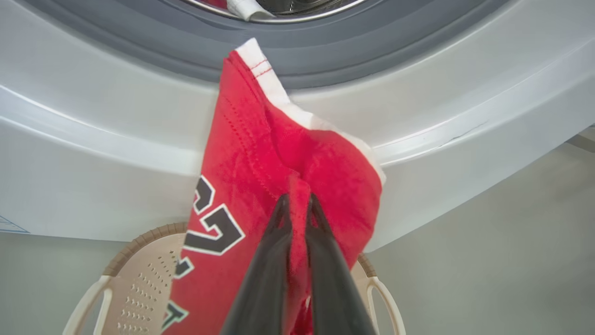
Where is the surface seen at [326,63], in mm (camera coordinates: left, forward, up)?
(-20, 150, 65)

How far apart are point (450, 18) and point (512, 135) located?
0.363ft

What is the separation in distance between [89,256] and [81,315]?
0.627ft

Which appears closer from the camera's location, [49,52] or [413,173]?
[49,52]

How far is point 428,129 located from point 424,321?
1.451 ft

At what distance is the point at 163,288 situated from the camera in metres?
0.320

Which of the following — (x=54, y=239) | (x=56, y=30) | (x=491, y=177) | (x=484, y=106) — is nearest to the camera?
(x=56, y=30)

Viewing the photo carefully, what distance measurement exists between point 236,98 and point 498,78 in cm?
16.6

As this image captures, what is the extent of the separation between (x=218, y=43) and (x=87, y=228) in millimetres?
295

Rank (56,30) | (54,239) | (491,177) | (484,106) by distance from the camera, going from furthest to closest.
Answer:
(54,239) > (491,177) > (484,106) > (56,30)

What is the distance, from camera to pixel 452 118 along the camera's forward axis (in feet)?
0.545

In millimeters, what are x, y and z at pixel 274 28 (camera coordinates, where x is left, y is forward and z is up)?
(16, 166, 99)

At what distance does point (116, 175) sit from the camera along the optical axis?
19.1 cm

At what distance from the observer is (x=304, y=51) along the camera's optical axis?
159 mm

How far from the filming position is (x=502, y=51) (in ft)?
0.420

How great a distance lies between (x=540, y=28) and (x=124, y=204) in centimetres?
35.2

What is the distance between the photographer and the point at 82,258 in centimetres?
32.7

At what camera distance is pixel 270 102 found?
13.7cm

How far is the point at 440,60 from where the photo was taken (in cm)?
13.4

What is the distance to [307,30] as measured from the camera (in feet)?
0.539

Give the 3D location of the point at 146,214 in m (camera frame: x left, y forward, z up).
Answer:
(0.168, 0.251, -0.059)

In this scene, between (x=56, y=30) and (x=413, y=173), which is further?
(x=413, y=173)

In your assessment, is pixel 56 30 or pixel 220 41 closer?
pixel 56 30
